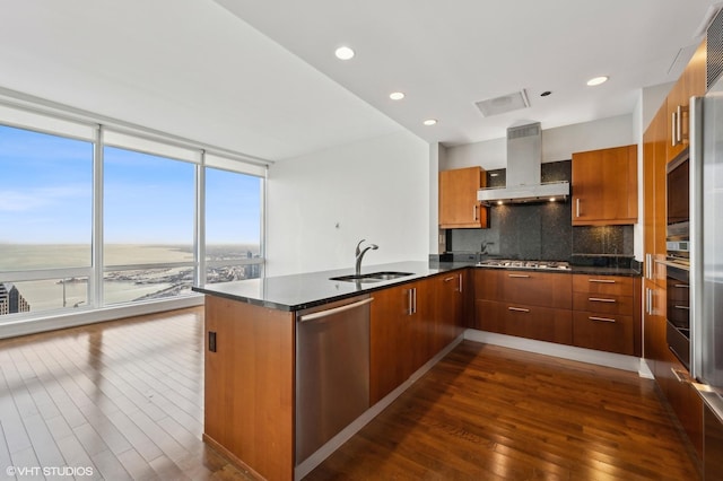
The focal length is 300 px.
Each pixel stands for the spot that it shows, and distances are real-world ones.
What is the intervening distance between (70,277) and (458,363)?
204 inches

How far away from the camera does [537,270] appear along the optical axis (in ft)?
10.1

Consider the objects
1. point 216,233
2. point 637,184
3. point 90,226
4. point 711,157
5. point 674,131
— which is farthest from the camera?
point 216,233

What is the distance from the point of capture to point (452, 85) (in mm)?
2549

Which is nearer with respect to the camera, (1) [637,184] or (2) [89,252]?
(1) [637,184]

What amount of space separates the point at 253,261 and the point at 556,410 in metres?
5.75

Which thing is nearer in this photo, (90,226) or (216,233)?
(90,226)

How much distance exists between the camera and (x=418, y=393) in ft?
7.72

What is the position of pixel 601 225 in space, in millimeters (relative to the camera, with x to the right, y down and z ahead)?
(2566, -163, 3193)

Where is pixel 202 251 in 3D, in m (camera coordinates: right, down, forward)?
(-2.95, 0.20, 5.54)

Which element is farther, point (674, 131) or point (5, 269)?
point (5, 269)

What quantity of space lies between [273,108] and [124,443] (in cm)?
355

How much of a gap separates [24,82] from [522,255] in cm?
604

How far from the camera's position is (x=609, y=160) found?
9.78 feet

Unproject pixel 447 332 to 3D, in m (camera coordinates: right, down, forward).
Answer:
(0.87, 0.92, 3.00)

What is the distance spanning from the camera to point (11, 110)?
369 centimetres

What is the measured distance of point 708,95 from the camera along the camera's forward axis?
1.21 metres

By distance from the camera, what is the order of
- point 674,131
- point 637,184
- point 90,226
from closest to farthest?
point 674,131
point 637,184
point 90,226

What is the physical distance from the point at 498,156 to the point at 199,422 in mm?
4161

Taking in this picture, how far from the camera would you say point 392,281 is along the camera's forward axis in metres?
2.15

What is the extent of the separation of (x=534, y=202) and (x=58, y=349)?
5.65m

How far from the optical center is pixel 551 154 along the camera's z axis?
3.59 meters

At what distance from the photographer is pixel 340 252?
5422 millimetres
